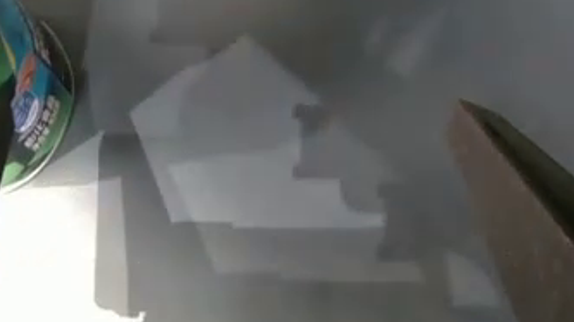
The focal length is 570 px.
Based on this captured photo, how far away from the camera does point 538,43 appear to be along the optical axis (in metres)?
0.22

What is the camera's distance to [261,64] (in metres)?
0.20

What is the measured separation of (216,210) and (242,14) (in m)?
0.07

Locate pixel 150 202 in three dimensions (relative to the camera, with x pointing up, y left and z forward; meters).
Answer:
(-0.014, 0.045, 0.184)

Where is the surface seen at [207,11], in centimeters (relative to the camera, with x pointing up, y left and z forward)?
(5.5, 2.9, 20.1)

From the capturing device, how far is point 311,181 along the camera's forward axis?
195 mm

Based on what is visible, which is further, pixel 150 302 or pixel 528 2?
pixel 528 2

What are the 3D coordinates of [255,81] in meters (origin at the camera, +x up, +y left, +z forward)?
(0.028, 0.011, 0.199)

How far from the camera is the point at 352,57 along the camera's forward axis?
20.7 centimetres

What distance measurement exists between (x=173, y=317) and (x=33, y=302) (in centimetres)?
4.5

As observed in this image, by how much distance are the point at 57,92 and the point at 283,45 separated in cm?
8.1

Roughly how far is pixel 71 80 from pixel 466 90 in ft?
0.46

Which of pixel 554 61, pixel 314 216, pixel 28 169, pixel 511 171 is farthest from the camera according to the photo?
pixel 554 61

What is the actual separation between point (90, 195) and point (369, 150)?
0.316ft

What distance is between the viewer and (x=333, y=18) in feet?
0.69

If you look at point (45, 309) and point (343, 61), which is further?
point (343, 61)

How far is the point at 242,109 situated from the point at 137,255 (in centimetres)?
6.1

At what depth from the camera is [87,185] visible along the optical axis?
18.1 centimetres

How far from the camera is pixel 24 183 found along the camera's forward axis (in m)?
0.18

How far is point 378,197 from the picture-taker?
0.20 metres

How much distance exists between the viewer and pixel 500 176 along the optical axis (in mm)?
109

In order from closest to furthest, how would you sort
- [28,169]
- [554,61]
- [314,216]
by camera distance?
1. [28,169]
2. [314,216]
3. [554,61]
